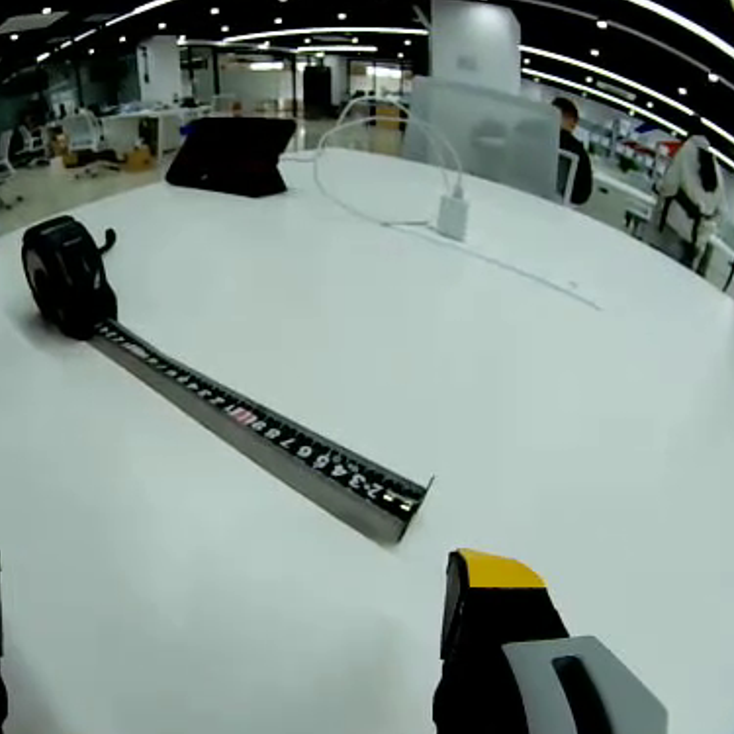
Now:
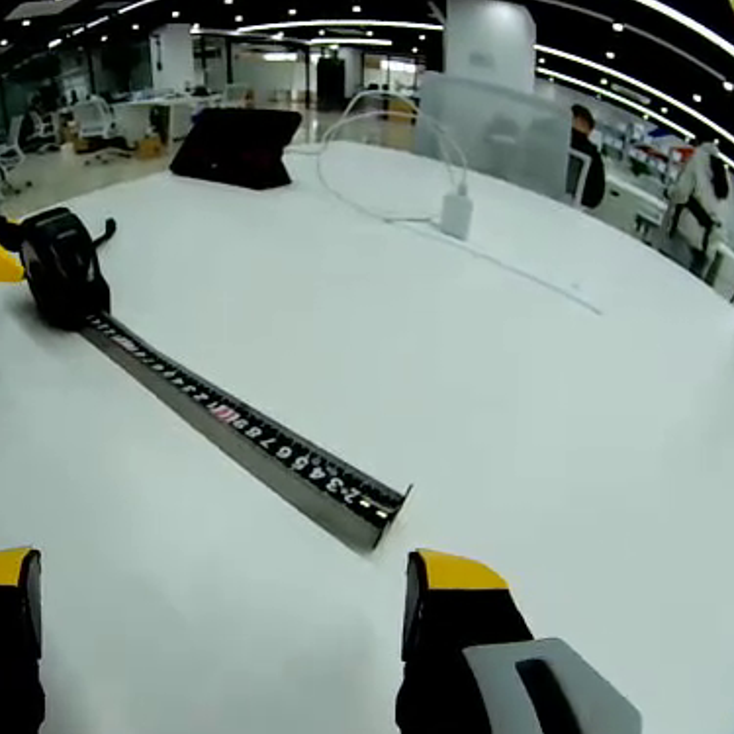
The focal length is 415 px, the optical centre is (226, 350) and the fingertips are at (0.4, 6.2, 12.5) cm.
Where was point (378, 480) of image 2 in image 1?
[400, 475]
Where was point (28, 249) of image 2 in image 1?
[33, 258]
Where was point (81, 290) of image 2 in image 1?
[86, 298]
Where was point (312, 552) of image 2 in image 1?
[334, 548]
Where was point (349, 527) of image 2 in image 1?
[373, 521]
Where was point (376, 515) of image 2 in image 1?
[400, 509]
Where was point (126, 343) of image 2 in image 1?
[136, 350]
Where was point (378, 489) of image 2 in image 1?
[401, 483]
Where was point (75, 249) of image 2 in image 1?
[82, 256]
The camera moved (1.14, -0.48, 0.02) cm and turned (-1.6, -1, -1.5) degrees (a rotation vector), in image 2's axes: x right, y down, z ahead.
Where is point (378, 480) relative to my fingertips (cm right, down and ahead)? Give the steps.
In image 1: (400, 475)
Lens distortion: too large to triangulate
Estimated depth ~ 18.8 cm
Right of the camera ~ 7.5 cm
Down from the camera ~ 6.4 cm
Offset = (right, down, depth) - fingertips = (7.5, 6.4, 18.8) - (0.4, 6.2, 12.5) = (7.1, 0.2, 6.3) cm
Would the fingertips close on that exact spot? no
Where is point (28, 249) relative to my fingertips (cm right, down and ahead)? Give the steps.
In image 1: (33, 258)
Lens distortion: too large to triangulate
Estimated depth ~ 29.2 cm
Right of the camera ~ -15.5 cm
Down from the camera ~ -7.9 cm
Offset = (right, down, depth) - fingertips = (-15.5, -7.9, 29.2) - (0.4, 6.2, 12.5) = (-15.9, -14.1, 16.7) cm
Would the fingertips close on that exact spot? no
